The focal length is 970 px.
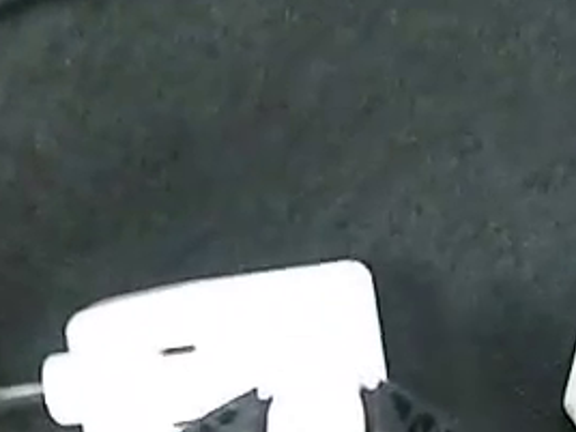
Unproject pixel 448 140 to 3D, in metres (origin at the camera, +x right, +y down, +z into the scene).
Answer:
(0.028, -0.013, 0.169)

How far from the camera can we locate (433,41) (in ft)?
0.555

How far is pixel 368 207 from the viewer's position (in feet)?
0.562

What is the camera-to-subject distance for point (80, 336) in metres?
0.164

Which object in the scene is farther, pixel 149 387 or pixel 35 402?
pixel 35 402

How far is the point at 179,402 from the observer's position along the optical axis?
6.17 inches

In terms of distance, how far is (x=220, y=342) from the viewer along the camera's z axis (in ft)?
0.515

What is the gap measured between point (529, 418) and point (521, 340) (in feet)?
0.047

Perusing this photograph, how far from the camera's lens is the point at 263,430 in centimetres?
12.3

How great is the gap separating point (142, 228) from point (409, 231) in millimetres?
47

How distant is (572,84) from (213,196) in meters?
0.065

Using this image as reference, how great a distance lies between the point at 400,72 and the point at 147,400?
0.070 metres

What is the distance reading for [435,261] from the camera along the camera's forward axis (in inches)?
6.71

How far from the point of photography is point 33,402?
0.586ft

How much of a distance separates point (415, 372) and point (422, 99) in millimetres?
48

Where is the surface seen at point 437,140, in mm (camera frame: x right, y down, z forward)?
(26, -13, 170)

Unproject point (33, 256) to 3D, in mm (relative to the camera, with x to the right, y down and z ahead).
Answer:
(-45, 7, 177)

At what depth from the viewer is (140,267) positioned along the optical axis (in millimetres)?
176
